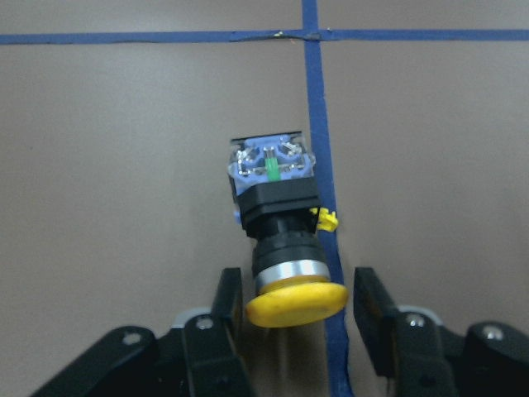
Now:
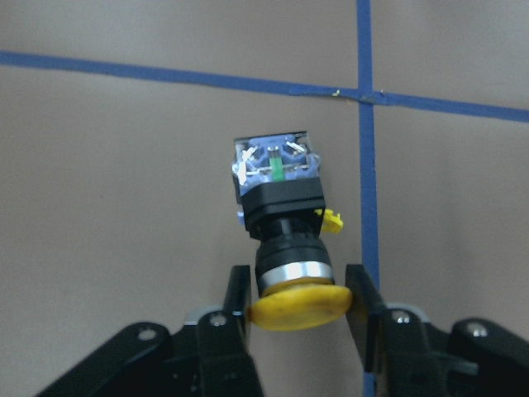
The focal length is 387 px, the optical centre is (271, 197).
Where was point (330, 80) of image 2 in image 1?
[273, 23]
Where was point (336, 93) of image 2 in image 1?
[279, 33]
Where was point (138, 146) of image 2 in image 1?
[74, 100]
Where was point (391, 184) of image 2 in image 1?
[344, 109]
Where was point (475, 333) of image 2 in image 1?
on the gripper
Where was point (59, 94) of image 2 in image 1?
[2, 64]
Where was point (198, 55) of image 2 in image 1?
[139, 18]
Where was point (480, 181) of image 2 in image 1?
[447, 98]
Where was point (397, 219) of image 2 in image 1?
[353, 142]
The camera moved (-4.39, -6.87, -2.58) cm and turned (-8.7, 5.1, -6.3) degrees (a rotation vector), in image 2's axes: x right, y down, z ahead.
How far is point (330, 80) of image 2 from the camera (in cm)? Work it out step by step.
Match in image 1: (273, 23)
Lens distortion: small
With the camera's turn undone = (273, 23) rotated by (8.7, -5.1, 6.3) degrees = (261, -54)
Disparity in y = -54 - 80 = -134 px
Pixels from centre = -54 - 197 = -251 px
Depth = (focal length * move down - pixels from centre * move ahead) / disparity = (387 * (-6.87) - (-251) * (-2.58)) / (-134) = (-2658.69 - 647.58) / (-134) = -3306.27 / (-134) = 24.7 cm
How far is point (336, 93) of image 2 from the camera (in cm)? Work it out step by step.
Match in image 1: (279, 33)
Lens distortion: small
With the camera's turn undone = (279, 33) rotated by (8.7, -5.1, 6.3) degrees = (267, -41)
Disparity in y = -41 - 93 = -134 px
Pixels from centre = -41 - 197 = -238 px
Depth = (focal length * move down - pixels from centre * move ahead) / disparity = (387 * (-6.87) - (-238) * (-2.58)) / (-134) = (-2658.69 - 614.04) / (-134) = -3272.73 / (-134) = 24.4 cm
